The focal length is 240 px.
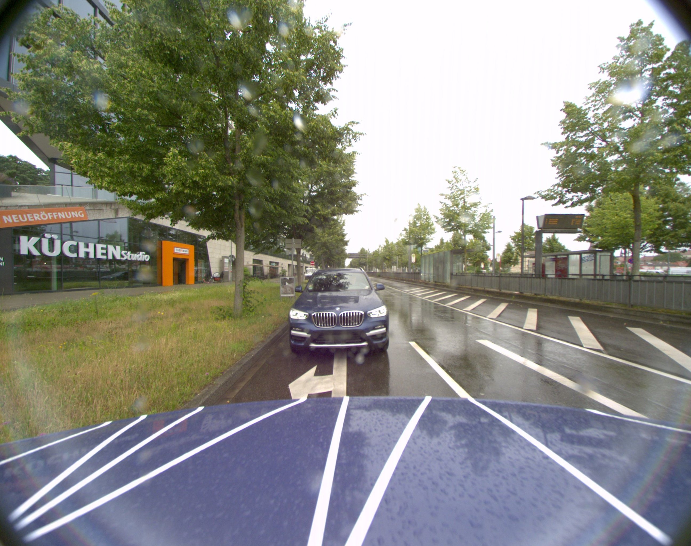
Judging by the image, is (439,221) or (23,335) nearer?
(23,335)

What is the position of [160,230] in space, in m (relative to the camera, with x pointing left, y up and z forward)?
(28.22, 6.78, 36.65)

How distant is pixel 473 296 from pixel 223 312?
1279cm

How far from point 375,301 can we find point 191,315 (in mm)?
6292

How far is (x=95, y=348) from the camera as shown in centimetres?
453

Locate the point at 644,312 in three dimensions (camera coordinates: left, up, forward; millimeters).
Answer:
(-8322, -1040, 6784)

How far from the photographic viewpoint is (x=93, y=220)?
15677 millimetres

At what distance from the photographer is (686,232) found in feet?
71.4

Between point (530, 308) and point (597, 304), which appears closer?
point (597, 304)

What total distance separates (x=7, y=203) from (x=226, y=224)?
16.1 metres

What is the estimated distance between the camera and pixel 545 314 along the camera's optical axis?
8.64 metres

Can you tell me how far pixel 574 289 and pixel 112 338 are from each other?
13.4 metres

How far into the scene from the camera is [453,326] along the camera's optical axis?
23.5 feet

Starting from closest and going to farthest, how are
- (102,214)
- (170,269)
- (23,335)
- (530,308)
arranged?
(23,335)
(530,308)
(102,214)
(170,269)

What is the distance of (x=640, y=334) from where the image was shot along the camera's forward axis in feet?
19.7

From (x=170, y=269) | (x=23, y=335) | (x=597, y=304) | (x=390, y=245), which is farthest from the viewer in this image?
(x=390, y=245)

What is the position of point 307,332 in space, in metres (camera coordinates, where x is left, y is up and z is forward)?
(0.63, -0.91, 3.89)

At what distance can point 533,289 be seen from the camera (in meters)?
10.4

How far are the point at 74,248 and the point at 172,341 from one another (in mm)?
16529

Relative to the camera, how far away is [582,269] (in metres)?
21.0

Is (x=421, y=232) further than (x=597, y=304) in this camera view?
Yes

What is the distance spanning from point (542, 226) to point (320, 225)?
11.8 meters

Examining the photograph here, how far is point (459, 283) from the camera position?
1715cm
